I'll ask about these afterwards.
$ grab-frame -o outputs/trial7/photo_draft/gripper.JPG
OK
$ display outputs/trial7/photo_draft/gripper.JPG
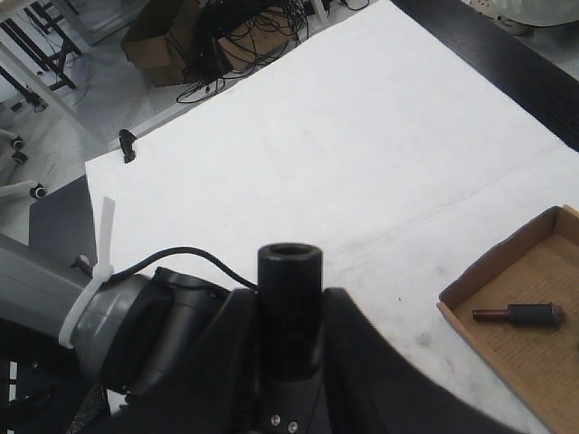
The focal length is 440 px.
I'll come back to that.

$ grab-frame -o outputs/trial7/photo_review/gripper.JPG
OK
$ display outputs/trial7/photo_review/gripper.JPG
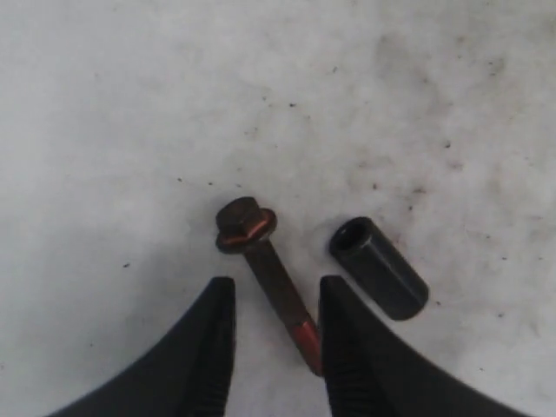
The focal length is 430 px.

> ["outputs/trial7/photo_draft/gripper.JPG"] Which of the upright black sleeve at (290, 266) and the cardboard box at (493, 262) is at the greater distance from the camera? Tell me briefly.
the cardboard box
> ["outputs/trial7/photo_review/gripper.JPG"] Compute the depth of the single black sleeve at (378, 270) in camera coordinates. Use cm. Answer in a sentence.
It's 13.5 cm away.
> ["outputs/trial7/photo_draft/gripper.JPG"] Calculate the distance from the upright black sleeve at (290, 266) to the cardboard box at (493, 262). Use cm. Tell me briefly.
Best guess: 37.8 cm.
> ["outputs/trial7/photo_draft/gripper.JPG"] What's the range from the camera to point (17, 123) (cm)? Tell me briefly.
About 252.0 cm from the camera.
